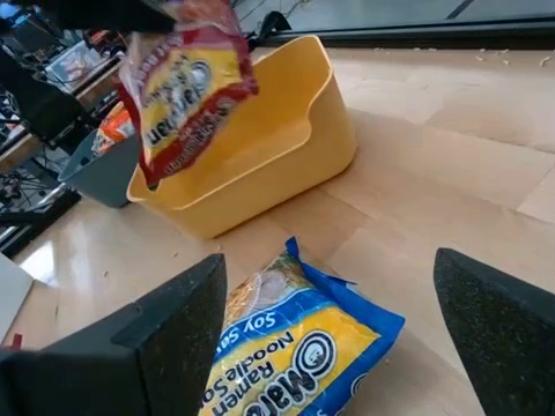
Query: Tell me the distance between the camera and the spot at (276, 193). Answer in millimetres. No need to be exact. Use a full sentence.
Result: The z-distance from the camera to the spot at (276, 193) is 325 mm.
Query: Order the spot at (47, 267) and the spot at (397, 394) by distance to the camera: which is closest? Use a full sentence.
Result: The nearer to the camera, of the spot at (47, 267) and the spot at (397, 394), is the spot at (397, 394).
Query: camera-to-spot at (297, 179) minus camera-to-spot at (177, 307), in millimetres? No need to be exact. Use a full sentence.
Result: The spot at (297, 179) is farther from the camera than the spot at (177, 307) by 242 mm.
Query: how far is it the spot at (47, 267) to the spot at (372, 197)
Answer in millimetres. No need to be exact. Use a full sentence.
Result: The Euclidean distance from the spot at (47, 267) to the spot at (372, 197) measures 485 mm.
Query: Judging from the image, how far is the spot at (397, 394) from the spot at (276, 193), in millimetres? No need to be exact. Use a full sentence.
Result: Taking depth into account, the spot at (397, 394) and the spot at (276, 193) are 187 mm apart.
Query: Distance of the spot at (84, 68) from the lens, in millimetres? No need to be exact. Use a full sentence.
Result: Looking through the camera, the spot at (84, 68) is about 1808 mm away.
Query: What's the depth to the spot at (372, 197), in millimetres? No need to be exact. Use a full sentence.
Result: Measured from the camera, the spot at (372, 197) is 284 mm away.
